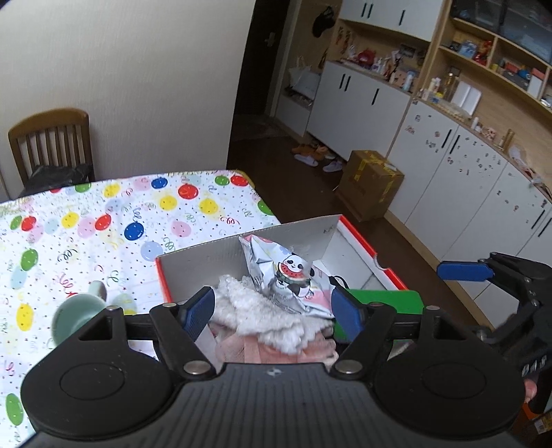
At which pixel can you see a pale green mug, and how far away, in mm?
[76, 310], 223 mm

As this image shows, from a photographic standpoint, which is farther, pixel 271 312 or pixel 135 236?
pixel 135 236

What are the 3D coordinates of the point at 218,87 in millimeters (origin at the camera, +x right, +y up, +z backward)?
(-251, 664, -1050)

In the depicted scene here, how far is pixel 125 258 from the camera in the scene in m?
0.356

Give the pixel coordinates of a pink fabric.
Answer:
(274,353)

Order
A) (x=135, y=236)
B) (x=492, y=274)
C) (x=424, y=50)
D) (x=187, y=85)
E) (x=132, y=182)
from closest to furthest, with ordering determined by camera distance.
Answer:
(x=492, y=274) < (x=135, y=236) < (x=132, y=182) < (x=187, y=85) < (x=424, y=50)

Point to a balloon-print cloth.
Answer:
(103, 220)

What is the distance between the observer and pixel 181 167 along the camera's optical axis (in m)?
1.251

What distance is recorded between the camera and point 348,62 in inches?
74.74

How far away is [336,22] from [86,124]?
7.044 ft

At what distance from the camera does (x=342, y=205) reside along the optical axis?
1.893 meters

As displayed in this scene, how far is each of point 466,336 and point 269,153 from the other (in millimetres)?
2330

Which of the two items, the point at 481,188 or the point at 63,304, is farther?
the point at 481,188

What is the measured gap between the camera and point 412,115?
1.459 metres

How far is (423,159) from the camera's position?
4.849 ft

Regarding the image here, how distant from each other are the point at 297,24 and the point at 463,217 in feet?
8.011

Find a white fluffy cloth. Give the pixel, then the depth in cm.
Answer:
(251,310), 22.1 cm

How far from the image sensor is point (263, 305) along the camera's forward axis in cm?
22.7

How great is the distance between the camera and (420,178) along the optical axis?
153.5cm

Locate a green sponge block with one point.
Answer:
(383, 299)

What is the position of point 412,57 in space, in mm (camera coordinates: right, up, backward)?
(1150, 1432, -1545)

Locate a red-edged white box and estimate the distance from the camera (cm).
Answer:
[193, 261], 28.9 cm

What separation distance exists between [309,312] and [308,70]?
276.5 centimetres
